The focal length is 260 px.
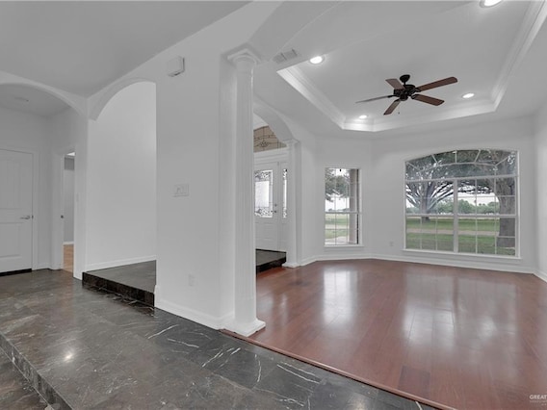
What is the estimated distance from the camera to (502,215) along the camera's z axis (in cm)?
483

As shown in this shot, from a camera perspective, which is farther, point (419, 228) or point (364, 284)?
point (419, 228)

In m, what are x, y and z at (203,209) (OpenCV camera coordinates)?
(-0.65, 0.04, 2.47)

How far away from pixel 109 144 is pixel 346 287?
13.6 feet

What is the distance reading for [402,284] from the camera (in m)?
3.82

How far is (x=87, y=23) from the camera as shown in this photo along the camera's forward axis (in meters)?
2.42

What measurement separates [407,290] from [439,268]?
192 cm

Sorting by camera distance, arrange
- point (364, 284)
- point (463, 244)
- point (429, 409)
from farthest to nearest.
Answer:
1. point (463, 244)
2. point (364, 284)
3. point (429, 409)

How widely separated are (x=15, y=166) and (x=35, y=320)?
3334 mm

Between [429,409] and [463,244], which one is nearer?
[429,409]

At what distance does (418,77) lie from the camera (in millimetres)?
3658

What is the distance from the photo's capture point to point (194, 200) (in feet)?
8.37

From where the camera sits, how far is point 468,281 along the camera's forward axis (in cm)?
399

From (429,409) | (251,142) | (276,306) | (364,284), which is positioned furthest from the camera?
(364,284)

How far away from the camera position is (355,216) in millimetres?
6079

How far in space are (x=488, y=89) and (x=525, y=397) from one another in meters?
4.23

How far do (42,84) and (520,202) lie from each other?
7.63m

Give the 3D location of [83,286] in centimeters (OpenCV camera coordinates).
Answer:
(-261, 112, 367)

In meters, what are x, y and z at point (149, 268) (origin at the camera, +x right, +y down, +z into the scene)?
(-1.89, 0.97, 4.09)

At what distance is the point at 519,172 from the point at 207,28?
217 inches

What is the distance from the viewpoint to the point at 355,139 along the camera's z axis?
5967 mm

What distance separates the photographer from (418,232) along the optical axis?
5.63 metres

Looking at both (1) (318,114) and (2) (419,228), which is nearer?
(1) (318,114)
